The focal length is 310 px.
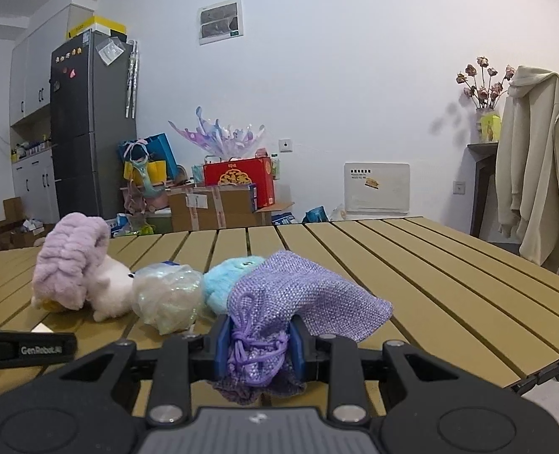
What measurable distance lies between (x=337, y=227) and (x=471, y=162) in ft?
5.462

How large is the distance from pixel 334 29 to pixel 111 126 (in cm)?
172.5

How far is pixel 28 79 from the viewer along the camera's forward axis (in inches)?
84.70

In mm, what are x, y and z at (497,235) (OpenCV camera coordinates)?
(1498, 29, 1761)

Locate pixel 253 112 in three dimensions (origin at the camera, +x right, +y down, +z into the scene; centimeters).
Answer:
(-17.4, -79.2, 204.8)

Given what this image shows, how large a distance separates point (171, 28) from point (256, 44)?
76.6 centimetres

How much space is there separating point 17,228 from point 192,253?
3.059 m

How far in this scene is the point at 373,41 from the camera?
5.700ft

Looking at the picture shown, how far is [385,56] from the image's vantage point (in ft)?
5.712

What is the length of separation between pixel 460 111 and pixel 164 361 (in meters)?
2.165

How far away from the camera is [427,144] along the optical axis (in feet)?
5.920

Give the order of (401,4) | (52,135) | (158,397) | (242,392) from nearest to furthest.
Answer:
1. (158,397)
2. (242,392)
3. (401,4)
4. (52,135)

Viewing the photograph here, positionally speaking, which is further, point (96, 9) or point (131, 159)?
point (96, 9)

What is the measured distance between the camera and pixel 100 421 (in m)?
0.044

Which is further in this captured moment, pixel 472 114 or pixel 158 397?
pixel 472 114

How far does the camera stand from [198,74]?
2076 millimetres

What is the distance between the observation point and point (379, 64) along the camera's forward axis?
1768mm

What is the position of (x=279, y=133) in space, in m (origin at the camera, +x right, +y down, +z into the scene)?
(0.004, -0.626, 2.036)

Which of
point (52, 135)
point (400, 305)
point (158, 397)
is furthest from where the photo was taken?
point (52, 135)

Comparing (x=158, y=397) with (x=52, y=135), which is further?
(x=52, y=135)

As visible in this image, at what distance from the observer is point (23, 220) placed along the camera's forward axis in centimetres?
248.9

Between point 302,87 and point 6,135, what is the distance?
3165 mm

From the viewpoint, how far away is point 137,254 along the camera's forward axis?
0.489 meters
